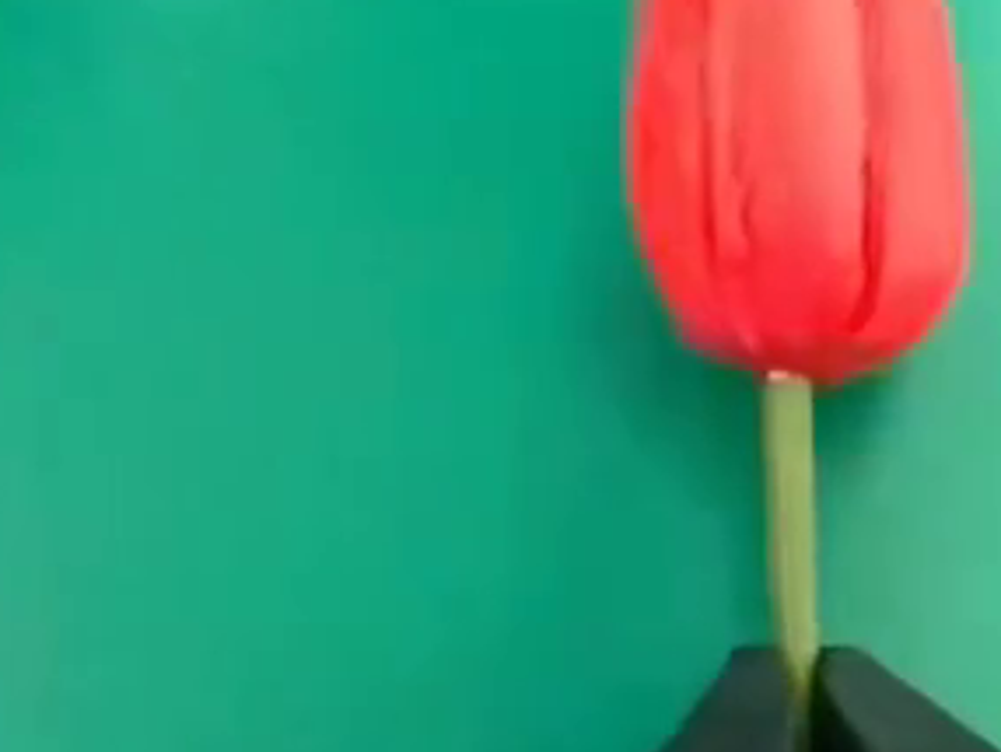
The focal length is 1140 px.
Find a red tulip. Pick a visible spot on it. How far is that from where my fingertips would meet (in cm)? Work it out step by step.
Where the fingertips would meet: pixel (782, 709), depth ≈ 10.9 cm
Red tulip: pixel (796, 99), depth ≈ 9.8 cm
Forward = object depth - fingertip depth = 9.8 - 10.9 = -1.1 cm
Right of the fingertips ≈ 0.0 cm
Down from the fingertips ≈ -5.4 cm
Straight-line distance = sqrt(forward^2 + right^2 + down^2) = sqrt((-1.1)^2 + 0.0^2 + (-5.4)^2) = 5.5 cm
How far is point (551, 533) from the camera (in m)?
0.121
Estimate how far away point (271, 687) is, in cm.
11.5
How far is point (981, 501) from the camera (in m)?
0.123
